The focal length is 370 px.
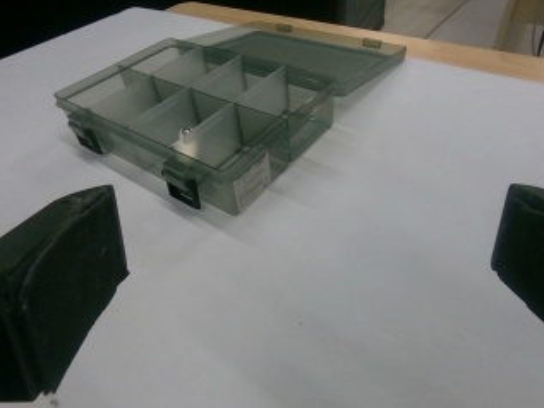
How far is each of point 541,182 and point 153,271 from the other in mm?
253

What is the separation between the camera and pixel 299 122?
263 mm

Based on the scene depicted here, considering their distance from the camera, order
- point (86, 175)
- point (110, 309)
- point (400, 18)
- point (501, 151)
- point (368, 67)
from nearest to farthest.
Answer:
point (110, 309) < point (501, 151) < point (86, 175) < point (368, 67) < point (400, 18)

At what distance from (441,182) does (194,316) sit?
181 millimetres

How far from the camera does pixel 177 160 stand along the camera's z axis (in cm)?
23.7

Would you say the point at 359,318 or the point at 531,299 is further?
the point at 359,318

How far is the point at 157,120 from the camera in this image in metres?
0.283

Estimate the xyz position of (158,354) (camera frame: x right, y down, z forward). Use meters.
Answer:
(-0.056, 0.075, 0.187)

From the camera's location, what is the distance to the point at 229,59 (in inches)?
13.37

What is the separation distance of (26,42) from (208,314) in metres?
0.668

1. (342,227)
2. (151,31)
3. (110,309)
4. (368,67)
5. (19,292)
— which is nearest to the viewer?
(19,292)

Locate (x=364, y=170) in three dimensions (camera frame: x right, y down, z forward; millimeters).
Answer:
(67, -24, 268)

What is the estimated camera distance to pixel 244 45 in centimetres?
43.8

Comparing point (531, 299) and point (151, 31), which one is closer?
point (531, 299)

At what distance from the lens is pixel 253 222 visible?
24.2 cm

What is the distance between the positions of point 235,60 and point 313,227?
6.93 inches

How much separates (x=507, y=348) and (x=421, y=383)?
4.5 cm

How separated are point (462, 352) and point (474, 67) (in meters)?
0.331

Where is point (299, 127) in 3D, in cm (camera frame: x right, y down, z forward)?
(2.0, -5.5, 26.6)

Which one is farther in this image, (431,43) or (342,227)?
(431,43)

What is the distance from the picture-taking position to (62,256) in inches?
2.65

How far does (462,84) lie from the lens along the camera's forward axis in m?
0.336

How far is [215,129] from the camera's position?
26.7 cm
